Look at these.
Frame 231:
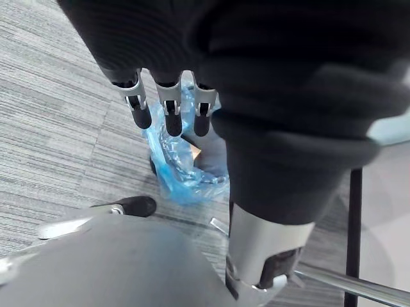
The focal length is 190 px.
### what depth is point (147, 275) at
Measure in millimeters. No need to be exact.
122 mm

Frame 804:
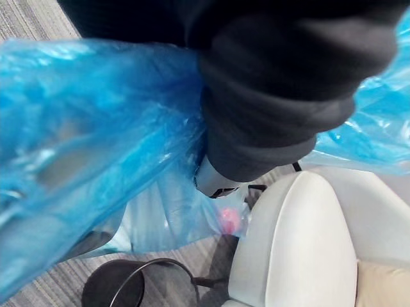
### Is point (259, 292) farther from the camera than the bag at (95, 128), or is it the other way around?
point (259, 292)

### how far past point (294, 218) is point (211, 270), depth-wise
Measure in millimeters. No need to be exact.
142 mm

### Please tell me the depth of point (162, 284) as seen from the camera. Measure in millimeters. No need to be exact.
678 mm

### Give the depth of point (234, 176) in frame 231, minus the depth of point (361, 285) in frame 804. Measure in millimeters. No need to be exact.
-680 mm

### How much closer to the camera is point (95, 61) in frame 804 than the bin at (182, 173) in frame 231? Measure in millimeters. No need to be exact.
288 mm

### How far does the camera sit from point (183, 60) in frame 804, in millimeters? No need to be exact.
74 mm

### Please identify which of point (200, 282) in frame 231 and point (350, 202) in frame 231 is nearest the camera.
point (200, 282) in frame 231

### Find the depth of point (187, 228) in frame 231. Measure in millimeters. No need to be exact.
598 mm

